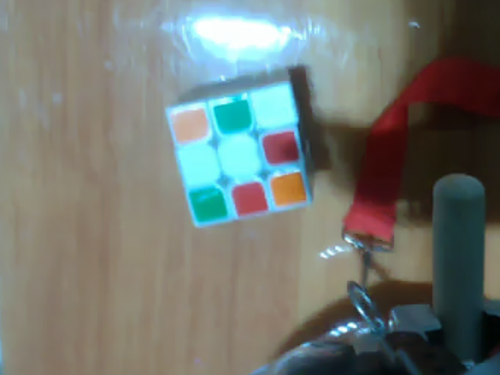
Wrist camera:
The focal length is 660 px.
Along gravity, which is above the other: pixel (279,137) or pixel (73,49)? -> It's pixel (279,137).
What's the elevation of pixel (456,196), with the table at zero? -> It's 18.7 cm up.
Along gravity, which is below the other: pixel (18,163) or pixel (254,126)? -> It's pixel (18,163).
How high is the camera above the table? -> The camera is at 34.0 cm.
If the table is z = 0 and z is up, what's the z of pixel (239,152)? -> It's 5.7 cm up.
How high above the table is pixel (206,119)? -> It's 5.8 cm up.
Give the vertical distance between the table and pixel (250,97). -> Its height is 5.7 cm.
